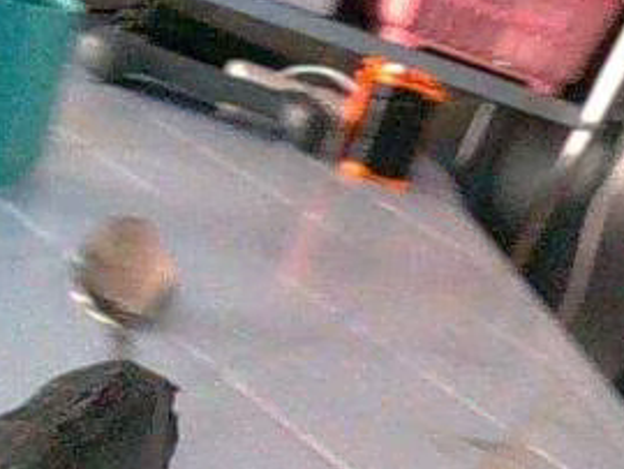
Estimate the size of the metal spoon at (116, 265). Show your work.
Real span ≈ 4.5 cm
Endpoints: (95, 232), (152, 319)
Span in pixels = √((152 − 95)² + (319 − 232)²) = 104 px
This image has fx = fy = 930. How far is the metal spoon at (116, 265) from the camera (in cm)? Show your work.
Distance = focal length × real span ÷ span in pixels = 930 × 4.5 ÷ 104 = 40.2 cm
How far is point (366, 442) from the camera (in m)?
0.384
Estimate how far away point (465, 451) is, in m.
0.409
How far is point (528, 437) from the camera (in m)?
0.445
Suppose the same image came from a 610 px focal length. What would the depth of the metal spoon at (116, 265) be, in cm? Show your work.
Distance = focal length × real span ÷ span in pixels = 610 × 4.5 ÷ 104 = 26.4 cm
